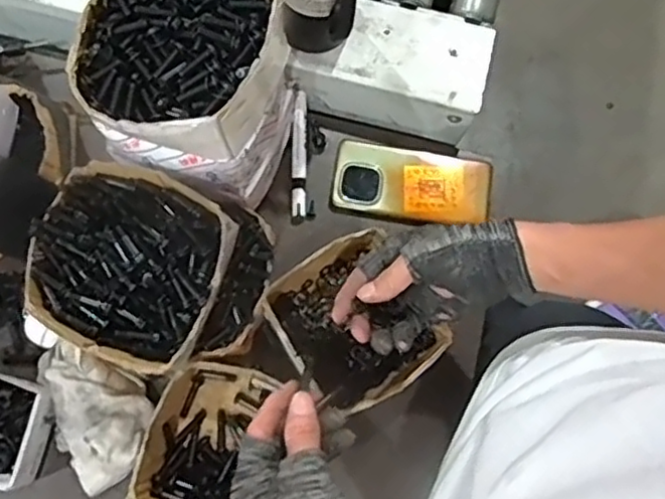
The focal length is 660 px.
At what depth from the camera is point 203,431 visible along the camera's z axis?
2.178 feet

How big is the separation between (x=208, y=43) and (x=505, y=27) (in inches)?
46.13

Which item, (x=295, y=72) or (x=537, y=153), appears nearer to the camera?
(x=295, y=72)

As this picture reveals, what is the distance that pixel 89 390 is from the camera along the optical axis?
628mm

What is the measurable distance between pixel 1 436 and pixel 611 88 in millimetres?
1384

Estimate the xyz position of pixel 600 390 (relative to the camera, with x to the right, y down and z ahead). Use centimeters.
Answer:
(16.1, 8.3, 43.6)

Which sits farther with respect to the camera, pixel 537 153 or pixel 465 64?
pixel 537 153

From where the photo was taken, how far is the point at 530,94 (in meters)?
1.481

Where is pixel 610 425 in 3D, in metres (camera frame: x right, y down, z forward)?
(0.152, 0.094, 0.399)

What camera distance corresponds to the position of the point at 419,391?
0.688m

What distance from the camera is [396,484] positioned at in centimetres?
67.5

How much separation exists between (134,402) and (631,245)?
17.92 inches

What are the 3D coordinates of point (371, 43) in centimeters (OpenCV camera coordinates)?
(4.0, -22.0, 68.9)

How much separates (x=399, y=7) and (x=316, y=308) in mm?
334

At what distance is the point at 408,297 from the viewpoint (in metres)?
0.571

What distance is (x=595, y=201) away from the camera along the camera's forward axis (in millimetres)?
1454

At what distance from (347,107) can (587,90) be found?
3.122ft

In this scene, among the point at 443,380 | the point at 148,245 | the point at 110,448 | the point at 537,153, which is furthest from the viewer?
the point at 537,153

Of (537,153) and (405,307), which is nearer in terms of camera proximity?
(405,307)

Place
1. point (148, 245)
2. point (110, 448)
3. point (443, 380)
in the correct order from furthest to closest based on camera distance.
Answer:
point (443, 380), point (110, 448), point (148, 245)

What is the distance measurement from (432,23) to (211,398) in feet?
1.479

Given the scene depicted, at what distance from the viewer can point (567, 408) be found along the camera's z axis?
1.445ft

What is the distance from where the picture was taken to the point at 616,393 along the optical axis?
16.62 inches
